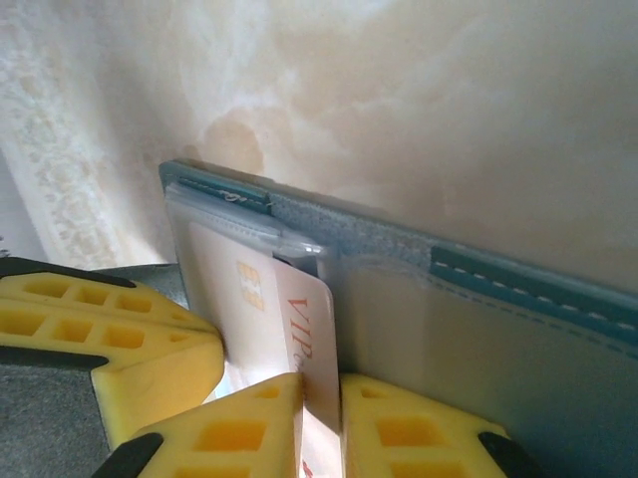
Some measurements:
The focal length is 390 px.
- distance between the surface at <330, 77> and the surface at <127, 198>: 141 mm
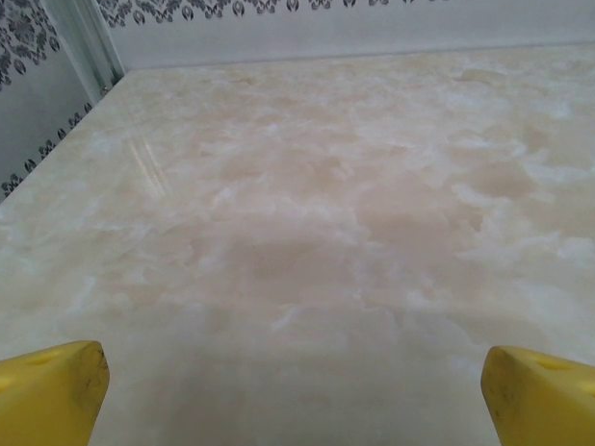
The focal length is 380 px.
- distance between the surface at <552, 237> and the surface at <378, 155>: 117 mm
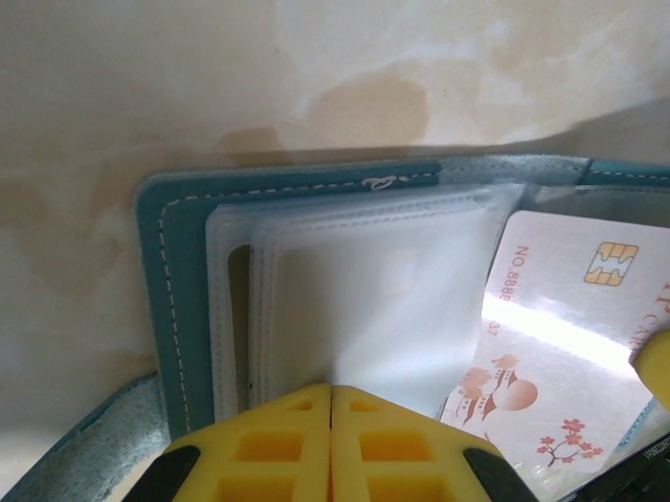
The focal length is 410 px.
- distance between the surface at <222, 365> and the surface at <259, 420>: 13 mm
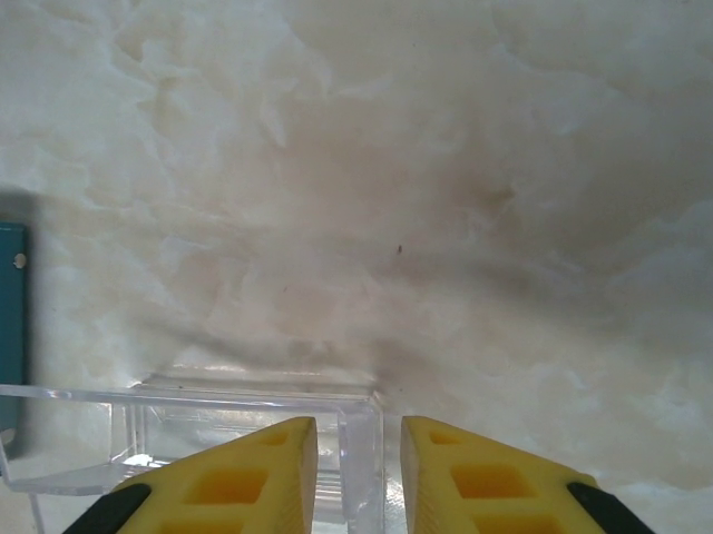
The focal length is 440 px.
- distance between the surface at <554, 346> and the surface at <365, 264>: 73 mm
